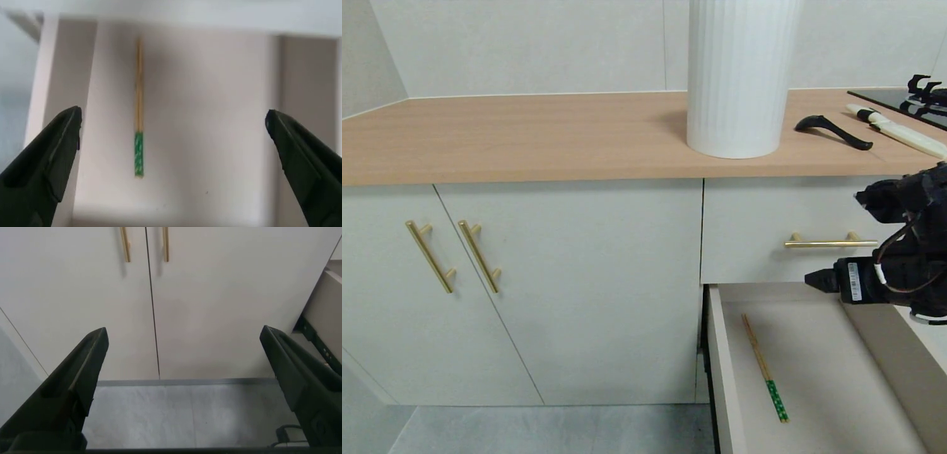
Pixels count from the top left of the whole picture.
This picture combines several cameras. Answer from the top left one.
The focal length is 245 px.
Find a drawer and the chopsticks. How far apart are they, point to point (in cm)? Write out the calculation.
Drawer: pixel (219, 137), depth ≈ 42.0 cm
Chopsticks: pixel (138, 107), depth ≈ 43.0 cm
Difference across the image ≈ 14.9 cm
Depth difference = 43.0 - 42.0 = 1.0 cm
Distance = √(difference across the image² + depth difference²) = √(14.9² + 1.0²) = 14.9 cm
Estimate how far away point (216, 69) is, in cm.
42.4
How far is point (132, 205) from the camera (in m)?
0.411
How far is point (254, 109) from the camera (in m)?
0.414
